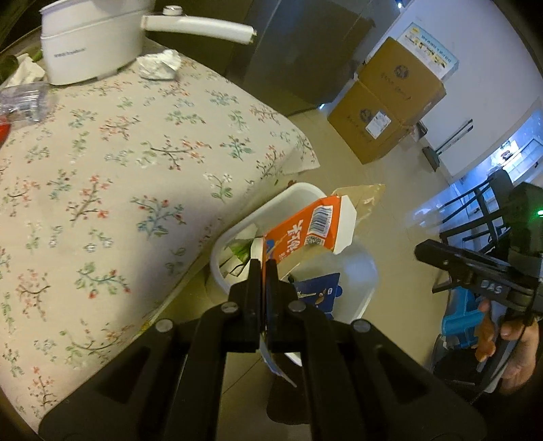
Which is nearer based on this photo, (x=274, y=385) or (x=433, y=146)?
(x=274, y=385)

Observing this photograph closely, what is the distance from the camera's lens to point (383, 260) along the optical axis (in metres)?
0.713

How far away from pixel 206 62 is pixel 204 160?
0.439m

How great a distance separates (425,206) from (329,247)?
144.8cm

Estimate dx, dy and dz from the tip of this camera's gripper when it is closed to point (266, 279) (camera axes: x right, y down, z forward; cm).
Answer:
(0.2, -0.2, -2.8)

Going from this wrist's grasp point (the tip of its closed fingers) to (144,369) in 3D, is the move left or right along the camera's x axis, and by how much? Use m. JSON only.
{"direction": "left", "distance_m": 0.036}

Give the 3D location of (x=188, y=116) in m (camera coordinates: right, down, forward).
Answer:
(-0.098, -0.128, 0.243)

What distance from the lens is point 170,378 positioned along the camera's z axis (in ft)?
0.155

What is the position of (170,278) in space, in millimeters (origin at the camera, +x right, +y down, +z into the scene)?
(-82, 57, 167)

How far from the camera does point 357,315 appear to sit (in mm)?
260

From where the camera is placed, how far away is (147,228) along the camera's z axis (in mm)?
164

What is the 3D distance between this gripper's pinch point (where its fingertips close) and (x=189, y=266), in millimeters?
94

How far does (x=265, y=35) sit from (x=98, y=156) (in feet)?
1.307

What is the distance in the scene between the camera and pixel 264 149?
260 mm

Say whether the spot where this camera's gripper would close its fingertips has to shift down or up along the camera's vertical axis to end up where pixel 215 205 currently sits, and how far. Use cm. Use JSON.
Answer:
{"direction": "up", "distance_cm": 4.3}

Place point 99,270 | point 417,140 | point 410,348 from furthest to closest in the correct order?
point 417,140 → point 410,348 → point 99,270

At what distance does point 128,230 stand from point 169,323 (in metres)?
0.126

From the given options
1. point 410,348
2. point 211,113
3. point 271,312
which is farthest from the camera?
point 410,348

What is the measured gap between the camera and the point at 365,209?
17.0 cm

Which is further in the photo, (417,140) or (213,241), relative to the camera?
(417,140)

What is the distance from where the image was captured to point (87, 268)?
12.6 cm

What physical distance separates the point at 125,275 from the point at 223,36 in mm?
387

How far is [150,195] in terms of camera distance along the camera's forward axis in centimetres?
17.9

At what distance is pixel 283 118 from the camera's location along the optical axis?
1.028ft

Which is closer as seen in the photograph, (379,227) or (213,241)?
(213,241)

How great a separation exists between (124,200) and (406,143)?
6.845 ft

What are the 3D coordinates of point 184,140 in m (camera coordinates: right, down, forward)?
(-0.091, -0.086, 0.222)
